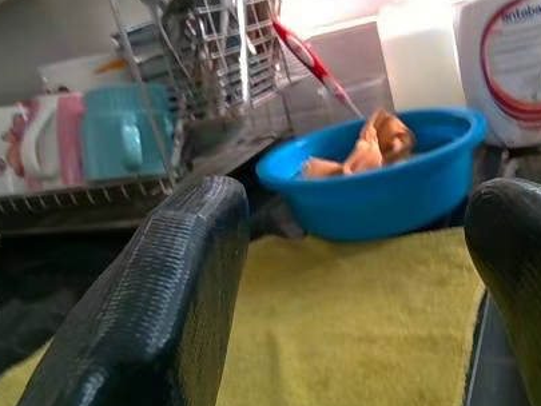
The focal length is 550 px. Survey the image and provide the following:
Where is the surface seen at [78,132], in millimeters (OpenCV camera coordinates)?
(-174, -66, 501)

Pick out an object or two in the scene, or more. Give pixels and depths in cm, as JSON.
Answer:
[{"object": "spray bottle", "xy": [418, 30], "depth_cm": 46.4}]

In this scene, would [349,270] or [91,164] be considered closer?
[349,270]

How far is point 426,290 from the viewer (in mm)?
272

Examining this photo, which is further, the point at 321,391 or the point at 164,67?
the point at 164,67

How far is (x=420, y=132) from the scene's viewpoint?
435 millimetres

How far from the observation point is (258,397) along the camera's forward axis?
0.231m

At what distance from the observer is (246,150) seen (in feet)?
1.866

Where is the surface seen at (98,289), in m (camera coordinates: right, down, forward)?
(-0.020, 0.010, 0.067)

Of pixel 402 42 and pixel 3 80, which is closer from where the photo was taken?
pixel 402 42

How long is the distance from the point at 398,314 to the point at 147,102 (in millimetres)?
309

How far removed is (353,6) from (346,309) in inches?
14.11

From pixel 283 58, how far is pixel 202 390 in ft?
1.540

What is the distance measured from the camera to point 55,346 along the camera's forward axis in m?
0.062

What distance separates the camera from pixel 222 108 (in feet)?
1.485

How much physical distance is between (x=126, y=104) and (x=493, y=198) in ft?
1.417

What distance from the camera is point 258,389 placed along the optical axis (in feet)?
0.772

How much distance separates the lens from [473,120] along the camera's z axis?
1.218ft
